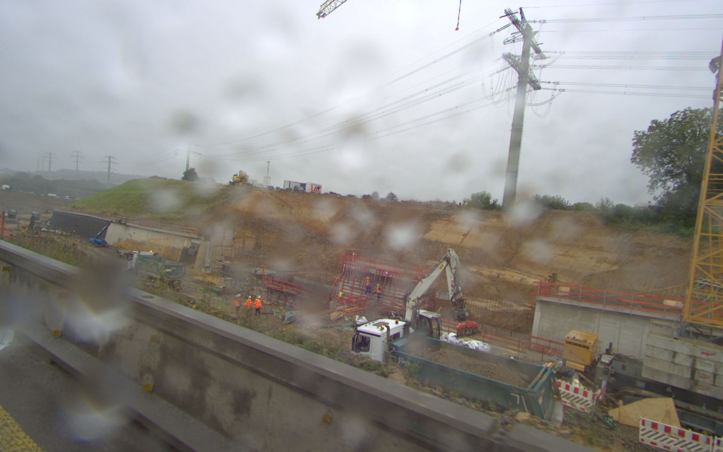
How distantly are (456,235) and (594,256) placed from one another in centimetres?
1977

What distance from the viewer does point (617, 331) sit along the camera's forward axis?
88.8ft

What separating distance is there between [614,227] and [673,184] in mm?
7374

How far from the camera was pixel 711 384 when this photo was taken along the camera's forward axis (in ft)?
49.4

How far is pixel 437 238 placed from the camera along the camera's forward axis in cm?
6033

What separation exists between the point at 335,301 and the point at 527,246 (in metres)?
31.9

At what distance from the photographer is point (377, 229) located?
6734 centimetres

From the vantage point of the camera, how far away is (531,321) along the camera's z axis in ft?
117

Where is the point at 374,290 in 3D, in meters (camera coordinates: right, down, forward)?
(1.13, 5.45, 38.68)

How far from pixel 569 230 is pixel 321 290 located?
36002mm

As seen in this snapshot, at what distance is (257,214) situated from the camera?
233 feet

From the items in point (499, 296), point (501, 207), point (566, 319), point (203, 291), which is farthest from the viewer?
point (501, 207)

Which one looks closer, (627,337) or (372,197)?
(627,337)

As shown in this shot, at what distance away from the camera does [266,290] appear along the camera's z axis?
46.4 m

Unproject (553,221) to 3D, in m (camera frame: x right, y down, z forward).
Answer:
(28.47, -2.16, 55.55)

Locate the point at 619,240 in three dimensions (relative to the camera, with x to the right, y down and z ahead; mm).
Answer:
(30942, 543, 44885)

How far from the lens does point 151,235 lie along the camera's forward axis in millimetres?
71151

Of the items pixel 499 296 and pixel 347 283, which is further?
pixel 499 296

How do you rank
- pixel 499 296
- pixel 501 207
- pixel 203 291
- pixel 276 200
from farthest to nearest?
pixel 276 200 → pixel 501 207 → pixel 499 296 → pixel 203 291

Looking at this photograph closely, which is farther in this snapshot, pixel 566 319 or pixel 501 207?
pixel 501 207

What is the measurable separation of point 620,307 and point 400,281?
1819 cm

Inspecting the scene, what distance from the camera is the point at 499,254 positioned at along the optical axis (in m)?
54.9

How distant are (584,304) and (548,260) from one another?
76.3 ft
